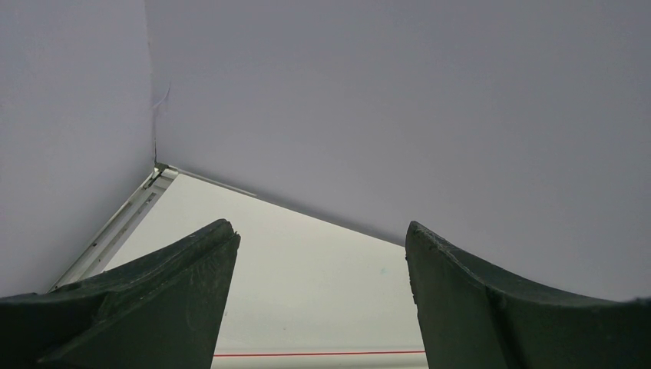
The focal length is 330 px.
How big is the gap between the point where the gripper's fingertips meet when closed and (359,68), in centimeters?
37.3

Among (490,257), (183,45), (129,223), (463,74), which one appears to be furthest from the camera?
(490,257)

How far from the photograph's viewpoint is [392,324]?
557mm

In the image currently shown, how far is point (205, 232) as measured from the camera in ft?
0.409

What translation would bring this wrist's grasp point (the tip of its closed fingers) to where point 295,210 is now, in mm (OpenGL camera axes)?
(-66, -28, -542)

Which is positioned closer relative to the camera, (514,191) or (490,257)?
(514,191)

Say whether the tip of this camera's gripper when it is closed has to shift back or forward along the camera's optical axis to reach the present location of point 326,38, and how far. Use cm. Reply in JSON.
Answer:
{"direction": "forward", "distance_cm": 29.8}

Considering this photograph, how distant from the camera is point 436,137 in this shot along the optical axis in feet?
1.718

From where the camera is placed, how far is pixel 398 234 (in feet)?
2.273

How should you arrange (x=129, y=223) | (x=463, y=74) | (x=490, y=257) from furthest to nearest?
(x=490, y=257) → (x=129, y=223) → (x=463, y=74)

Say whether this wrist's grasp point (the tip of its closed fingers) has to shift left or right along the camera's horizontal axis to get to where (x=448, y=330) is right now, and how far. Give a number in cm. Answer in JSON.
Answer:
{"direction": "right", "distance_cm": 3.7}

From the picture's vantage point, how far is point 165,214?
1.892 feet

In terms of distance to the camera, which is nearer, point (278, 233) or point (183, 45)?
point (183, 45)

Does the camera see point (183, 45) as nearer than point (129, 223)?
Yes

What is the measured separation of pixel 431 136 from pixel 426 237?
0.438 metres

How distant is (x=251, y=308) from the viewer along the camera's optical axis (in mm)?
506

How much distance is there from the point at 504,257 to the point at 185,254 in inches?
28.80

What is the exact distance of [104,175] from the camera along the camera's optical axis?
0.508 metres

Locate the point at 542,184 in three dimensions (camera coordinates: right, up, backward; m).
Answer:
(0.355, 0.007, -0.553)

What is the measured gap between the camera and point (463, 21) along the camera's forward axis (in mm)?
408

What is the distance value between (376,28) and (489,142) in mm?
247

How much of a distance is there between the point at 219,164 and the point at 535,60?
1.754 feet

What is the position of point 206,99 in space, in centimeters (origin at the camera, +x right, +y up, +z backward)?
(-20.3, 14.6, -54.4)

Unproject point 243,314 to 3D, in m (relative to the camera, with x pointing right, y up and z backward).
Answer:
(-0.130, -0.188, -0.498)

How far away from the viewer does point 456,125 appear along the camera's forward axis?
506mm

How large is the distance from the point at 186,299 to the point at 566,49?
50.4 centimetres

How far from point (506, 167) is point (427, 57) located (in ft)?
0.759
